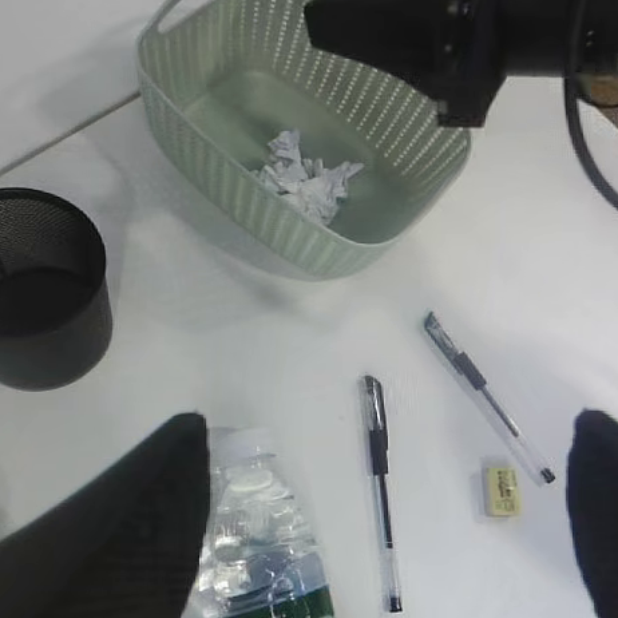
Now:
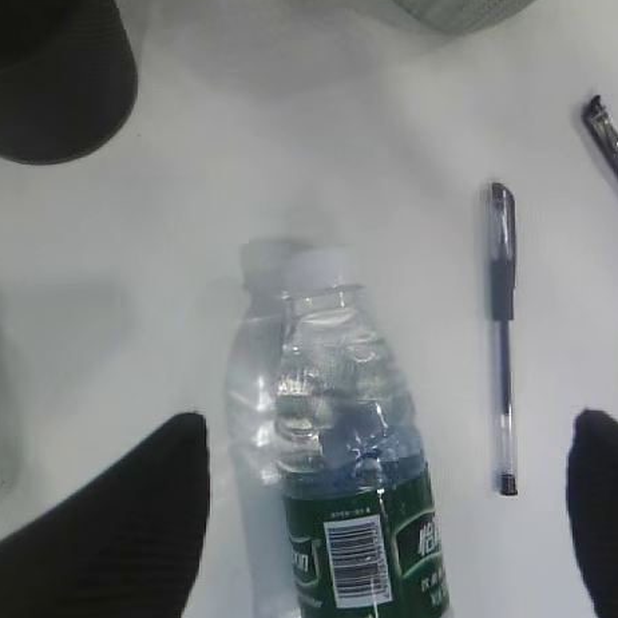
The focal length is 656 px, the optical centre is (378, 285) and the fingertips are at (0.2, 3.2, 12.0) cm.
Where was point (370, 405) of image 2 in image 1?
[284, 548]
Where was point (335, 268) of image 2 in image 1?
[253, 443]
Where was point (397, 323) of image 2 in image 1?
[302, 483]
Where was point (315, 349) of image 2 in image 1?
[241, 508]
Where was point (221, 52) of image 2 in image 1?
[172, 303]
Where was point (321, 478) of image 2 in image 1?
[249, 597]
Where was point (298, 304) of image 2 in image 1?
[228, 473]
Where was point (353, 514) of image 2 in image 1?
out of view
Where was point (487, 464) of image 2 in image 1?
[377, 589]
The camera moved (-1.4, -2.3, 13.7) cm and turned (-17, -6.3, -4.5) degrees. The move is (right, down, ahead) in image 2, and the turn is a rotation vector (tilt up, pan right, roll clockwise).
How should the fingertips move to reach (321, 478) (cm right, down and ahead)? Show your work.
Same point in image 1: (249, 597)
Lens distortion: small
Corrected for the turn = (249, 597) rotated by (17, 6.3, 4.5) degrees = (316, 372)
Parallax in y = 372 - 478 = -106 px
Pixels from centre = 372 - 285 = 87 px
Depth = (focal length * move down - pixels from centre * move ahead) / parallax = (656 * (-2.3) - 87 * 13.7) / (-106) = (-1508.8 - 1191.9) / (-106) = -2700.7 / (-106) = 25.5 cm
Right of the camera = (x - centre x) * depth / focal length = (321 - 378) * 25.5 / 656 = -2.2 cm
Down from the camera = (y - centre y) * depth / focal length = (478 - 285) * 25.5 / 656 = 7.5 cm
Offset = (right, down, depth) - fingertips = (-2.2, 7.5, 25.5) - (0.2, 3.2, 12.0) = (-2.4, 4.3, 13.5) cm
If I closed now, would that point be between the fingertips? no
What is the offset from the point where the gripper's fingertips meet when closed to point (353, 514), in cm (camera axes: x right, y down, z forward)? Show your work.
Same point in image 1: out of view, so can't triangulate
Depth by eye ~ 24.2 cm
Right of the camera = (x - centre x) * depth / focal length = (353 - 378) * 24.2 / 656 = -0.9 cm
Down from the camera = (y - centre y) * depth / focal length = (514 - 285) * 24.2 / 656 = 8.4 cm
Offset = (right, down, depth) - fingertips = (-0.9, 8.4, 24.2) - (0.2, 3.2, 12.0) = (-1.1, 5.2, 12.2) cm
If I closed now, would that point be between the fingertips? no
